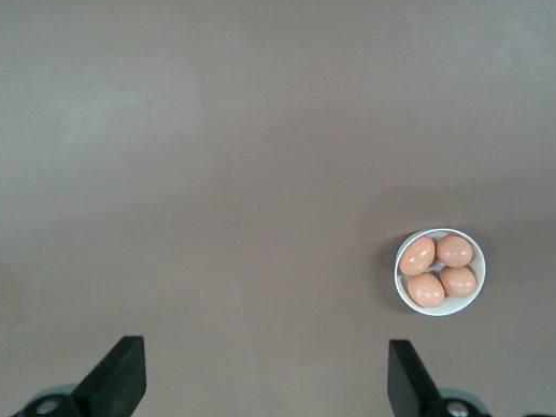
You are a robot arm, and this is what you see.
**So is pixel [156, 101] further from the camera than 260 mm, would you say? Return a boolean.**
true

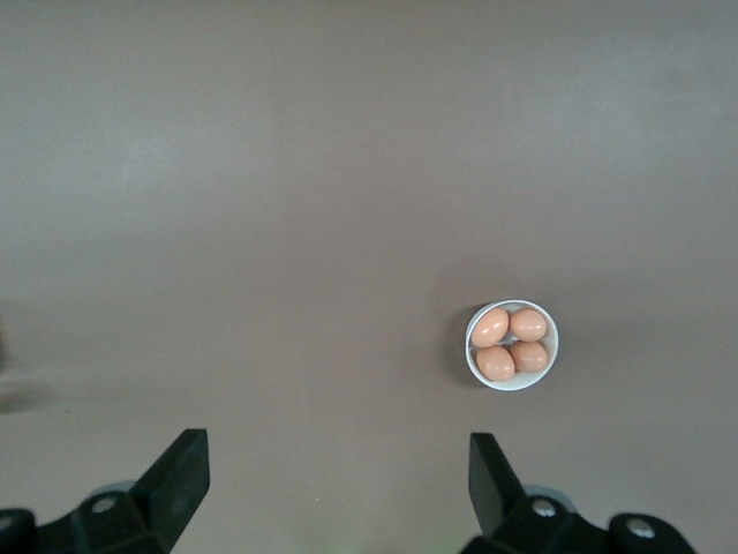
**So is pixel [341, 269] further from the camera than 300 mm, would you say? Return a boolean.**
true

